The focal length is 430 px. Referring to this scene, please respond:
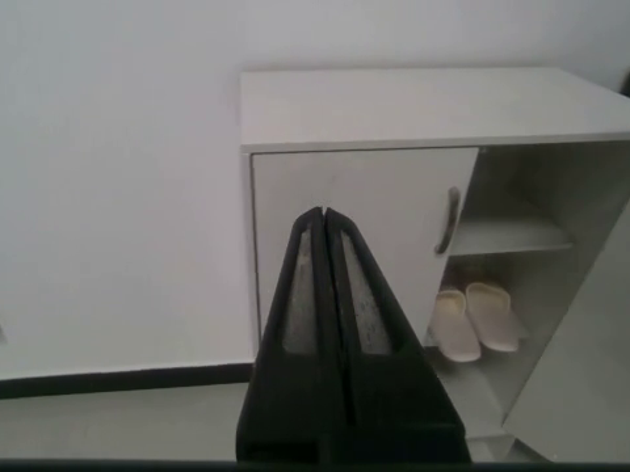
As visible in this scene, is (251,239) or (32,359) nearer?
(251,239)

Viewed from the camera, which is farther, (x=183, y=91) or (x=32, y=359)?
(x=32, y=359)

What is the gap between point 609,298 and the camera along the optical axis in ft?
1.827

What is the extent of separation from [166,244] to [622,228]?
0.629 meters

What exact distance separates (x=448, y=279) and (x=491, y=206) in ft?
0.535

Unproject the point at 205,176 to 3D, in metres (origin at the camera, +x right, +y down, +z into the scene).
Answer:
(-0.166, -0.090, 0.648)

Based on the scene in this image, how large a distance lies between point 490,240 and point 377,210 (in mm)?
245

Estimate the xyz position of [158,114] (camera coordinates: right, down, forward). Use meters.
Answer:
(-0.216, -0.167, 0.586)

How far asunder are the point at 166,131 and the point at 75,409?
25.09 inches

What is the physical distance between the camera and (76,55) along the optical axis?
530 mm

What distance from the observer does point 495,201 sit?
68.3cm

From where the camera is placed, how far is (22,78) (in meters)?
0.534

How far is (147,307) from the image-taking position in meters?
0.784

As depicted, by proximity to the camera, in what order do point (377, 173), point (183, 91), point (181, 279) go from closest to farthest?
point (377, 173) → point (183, 91) → point (181, 279)

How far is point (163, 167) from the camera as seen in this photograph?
2.067 ft

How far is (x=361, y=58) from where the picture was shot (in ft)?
1.932

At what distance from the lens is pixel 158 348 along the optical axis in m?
0.848
